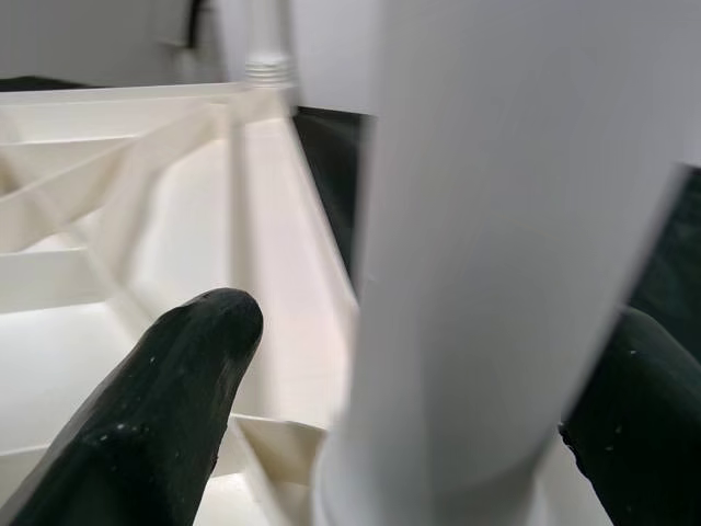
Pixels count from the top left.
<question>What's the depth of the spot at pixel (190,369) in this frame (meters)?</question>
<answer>0.066</answer>
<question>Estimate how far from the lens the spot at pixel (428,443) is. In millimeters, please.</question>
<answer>67</answer>
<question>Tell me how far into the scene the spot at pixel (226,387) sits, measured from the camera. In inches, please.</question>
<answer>3.0</answer>
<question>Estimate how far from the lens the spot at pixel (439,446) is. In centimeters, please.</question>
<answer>6.4</answer>
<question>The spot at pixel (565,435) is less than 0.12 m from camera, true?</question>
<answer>Yes</answer>
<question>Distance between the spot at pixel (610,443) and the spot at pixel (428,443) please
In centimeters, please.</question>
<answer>2.7</answer>
